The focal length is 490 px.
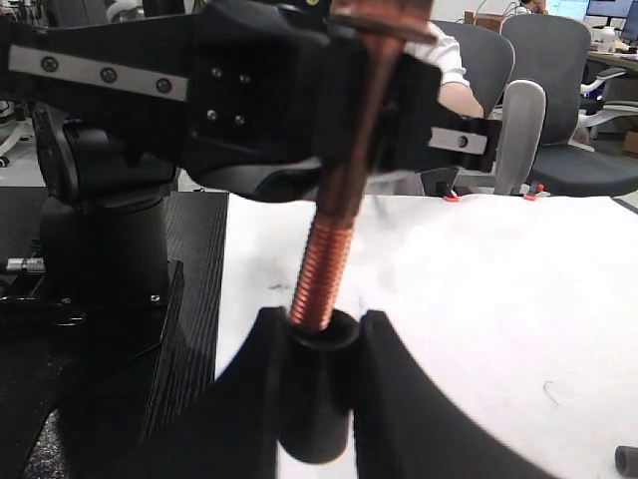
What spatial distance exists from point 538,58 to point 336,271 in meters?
2.13

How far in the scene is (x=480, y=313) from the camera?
46.0 cm

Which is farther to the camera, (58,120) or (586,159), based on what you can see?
(586,159)

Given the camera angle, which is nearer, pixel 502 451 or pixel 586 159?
pixel 502 451

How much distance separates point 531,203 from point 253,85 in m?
0.68

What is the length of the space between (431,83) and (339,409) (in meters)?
0.07

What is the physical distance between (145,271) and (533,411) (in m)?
0.33

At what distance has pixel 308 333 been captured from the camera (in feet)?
0.36

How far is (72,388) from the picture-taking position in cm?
34.2

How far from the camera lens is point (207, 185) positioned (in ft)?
0.50

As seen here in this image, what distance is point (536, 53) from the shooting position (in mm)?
1946

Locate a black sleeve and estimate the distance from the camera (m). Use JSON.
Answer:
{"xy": [315, 398], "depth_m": 0.110}

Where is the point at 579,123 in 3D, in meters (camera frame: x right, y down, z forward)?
(1.115, -0.417, 2.151)

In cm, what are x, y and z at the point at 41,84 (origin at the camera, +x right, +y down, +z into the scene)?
(-8.1, -3.8, 14.0)

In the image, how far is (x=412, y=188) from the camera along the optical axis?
31.36 inches

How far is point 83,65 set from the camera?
5.57 inches

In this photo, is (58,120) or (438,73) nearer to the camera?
(438,73)

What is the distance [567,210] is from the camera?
0.71 m
